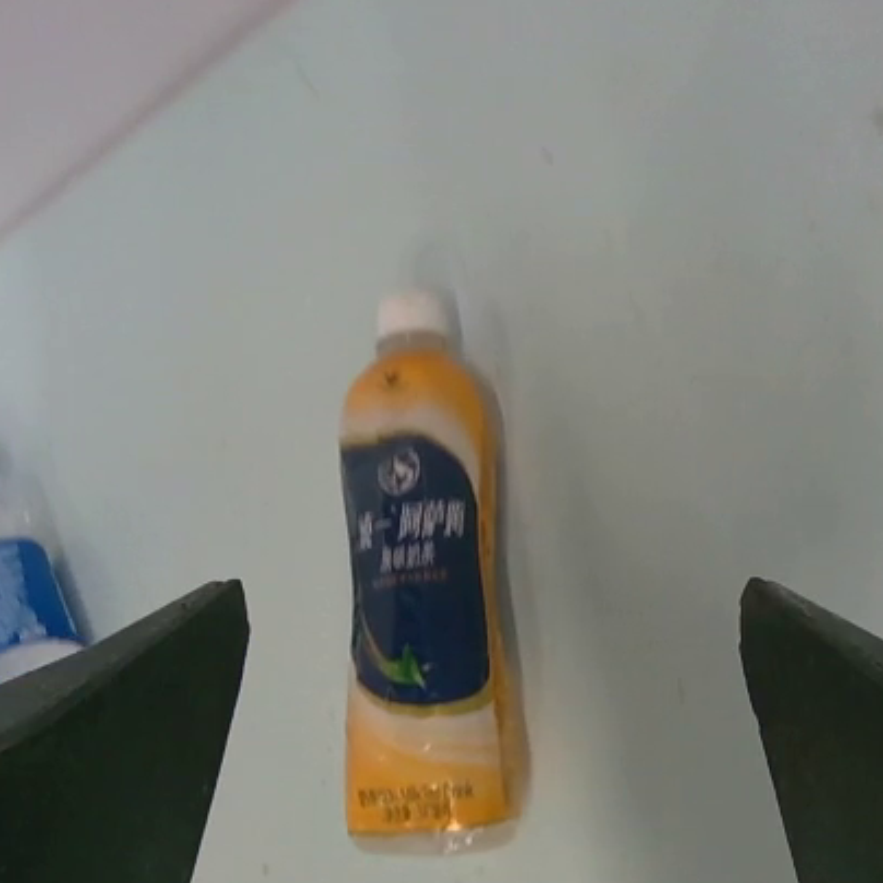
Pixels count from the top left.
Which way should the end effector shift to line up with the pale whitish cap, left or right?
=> left
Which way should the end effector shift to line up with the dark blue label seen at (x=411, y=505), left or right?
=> left
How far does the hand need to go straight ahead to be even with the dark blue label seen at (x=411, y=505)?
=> approx. 119 mm
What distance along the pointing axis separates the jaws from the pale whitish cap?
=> approx. 211 mm
